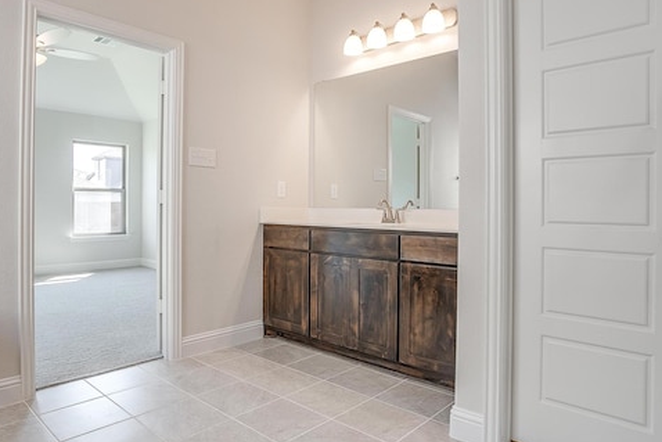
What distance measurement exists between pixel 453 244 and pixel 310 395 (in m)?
1.07

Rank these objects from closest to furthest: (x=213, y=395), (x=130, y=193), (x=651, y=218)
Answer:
(x=651, y=218) → (x=213, y=395) → (x=130, y=193)

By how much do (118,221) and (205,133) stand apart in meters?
4.77

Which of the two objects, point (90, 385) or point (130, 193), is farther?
point (130, 193)

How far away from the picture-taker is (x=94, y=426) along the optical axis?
190 centimetres

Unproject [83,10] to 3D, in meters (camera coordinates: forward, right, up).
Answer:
(2.26, -1.33, 1.13)

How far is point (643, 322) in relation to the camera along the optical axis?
1.66 m

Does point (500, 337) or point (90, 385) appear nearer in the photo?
point (500, 337)

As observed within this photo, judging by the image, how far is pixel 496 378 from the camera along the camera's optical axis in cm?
187

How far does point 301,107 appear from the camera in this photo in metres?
3.59

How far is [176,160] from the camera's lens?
8.90 ft

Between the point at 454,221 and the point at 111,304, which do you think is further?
the point at 111,304

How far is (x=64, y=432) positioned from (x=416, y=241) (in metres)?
1.91

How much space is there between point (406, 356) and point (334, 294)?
60 centimetres

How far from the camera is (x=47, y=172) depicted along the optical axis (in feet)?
19.5

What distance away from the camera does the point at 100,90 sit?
5.82 m

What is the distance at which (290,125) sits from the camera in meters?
3.50

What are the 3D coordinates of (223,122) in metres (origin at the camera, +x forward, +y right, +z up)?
(3.00, -0.74, 0.68)

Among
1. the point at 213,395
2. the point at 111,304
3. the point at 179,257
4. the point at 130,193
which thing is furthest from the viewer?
the point at 130,193

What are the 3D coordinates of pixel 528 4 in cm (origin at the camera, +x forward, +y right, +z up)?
(185, 78, 87)

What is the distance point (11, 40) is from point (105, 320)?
2.36 m

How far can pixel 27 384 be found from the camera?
212cm

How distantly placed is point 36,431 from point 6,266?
0.77 metres
